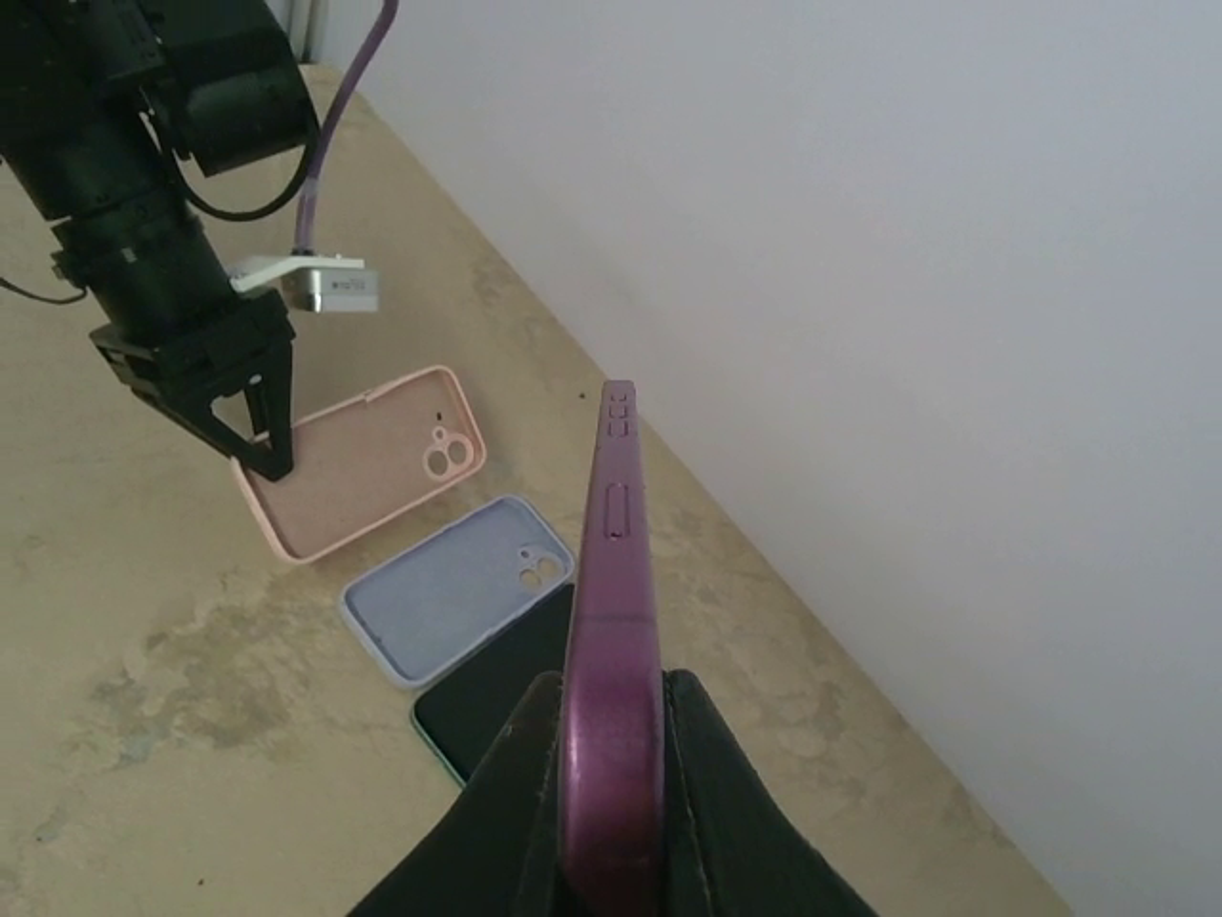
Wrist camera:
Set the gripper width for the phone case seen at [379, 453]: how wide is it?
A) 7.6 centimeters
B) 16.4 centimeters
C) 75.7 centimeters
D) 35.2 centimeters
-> A
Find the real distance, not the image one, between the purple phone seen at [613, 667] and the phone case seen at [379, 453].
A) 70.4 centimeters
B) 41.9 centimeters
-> B
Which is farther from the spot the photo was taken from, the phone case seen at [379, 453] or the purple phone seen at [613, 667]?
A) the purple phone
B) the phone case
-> B
